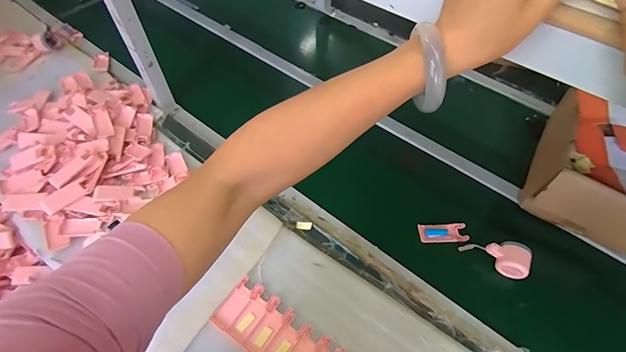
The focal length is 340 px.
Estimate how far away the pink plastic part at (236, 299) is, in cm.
64.9
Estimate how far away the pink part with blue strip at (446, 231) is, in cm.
74.6
